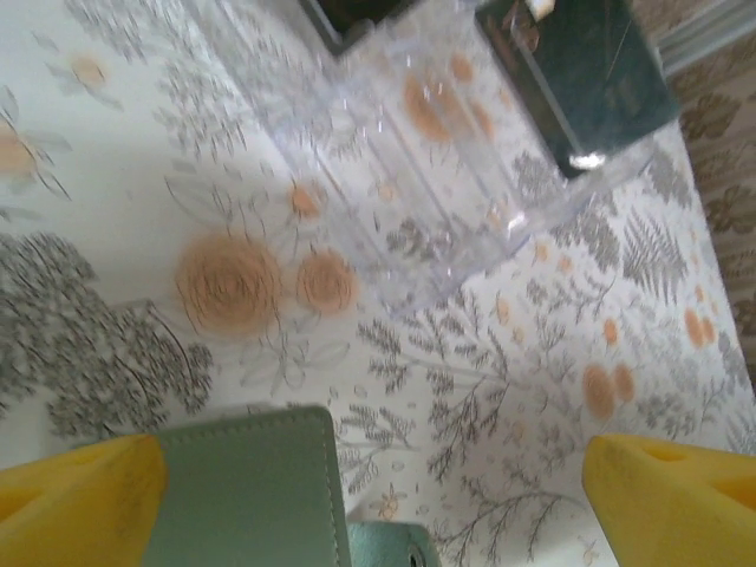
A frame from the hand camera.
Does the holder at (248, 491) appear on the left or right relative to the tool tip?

With respect to the fingers, the holder at (248, 491) is located on the left.

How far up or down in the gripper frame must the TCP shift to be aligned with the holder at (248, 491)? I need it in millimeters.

For the arm to point straight at the holder at (248, 491), its up/down shift in the gripper's own frame is 54 mm down.

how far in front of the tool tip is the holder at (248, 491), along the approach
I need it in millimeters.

Along where the gripper points, the separation between its tips and the holder at (248, 491) is 35 mm.

